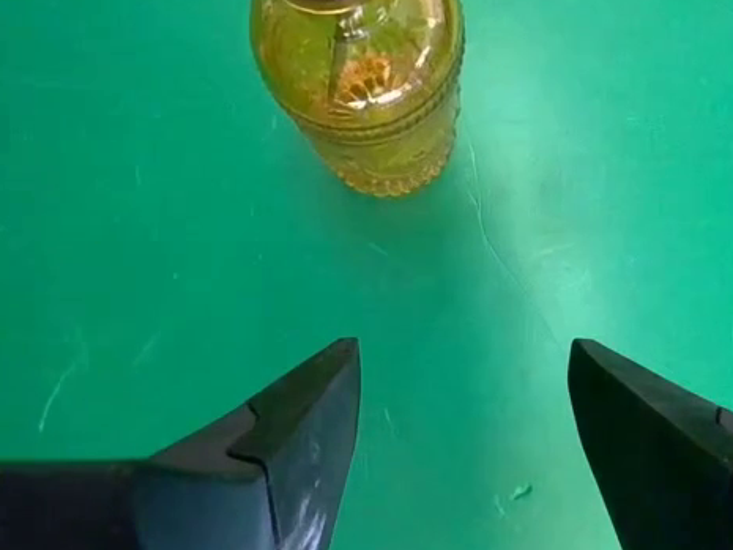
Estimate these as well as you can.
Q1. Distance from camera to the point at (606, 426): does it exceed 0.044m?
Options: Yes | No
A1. Yes

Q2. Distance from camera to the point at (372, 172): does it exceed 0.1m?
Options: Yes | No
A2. Yes

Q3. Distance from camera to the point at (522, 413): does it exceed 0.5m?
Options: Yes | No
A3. No

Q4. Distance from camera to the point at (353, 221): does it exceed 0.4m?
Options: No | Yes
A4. No

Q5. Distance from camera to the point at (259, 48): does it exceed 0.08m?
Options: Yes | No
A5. Yes

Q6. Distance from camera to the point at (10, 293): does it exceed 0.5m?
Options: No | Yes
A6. No

